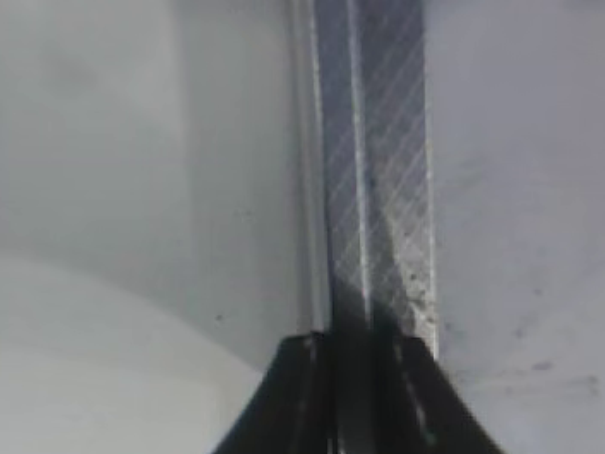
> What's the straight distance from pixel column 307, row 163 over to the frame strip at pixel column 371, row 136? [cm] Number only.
1.1
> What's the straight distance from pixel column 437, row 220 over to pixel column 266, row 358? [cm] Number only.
3.5
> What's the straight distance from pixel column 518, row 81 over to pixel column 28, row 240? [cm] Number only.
7.7
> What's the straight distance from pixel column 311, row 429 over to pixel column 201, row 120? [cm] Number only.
5.2
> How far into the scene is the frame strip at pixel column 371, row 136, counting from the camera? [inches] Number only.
4.9
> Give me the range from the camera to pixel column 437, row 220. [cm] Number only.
13.2
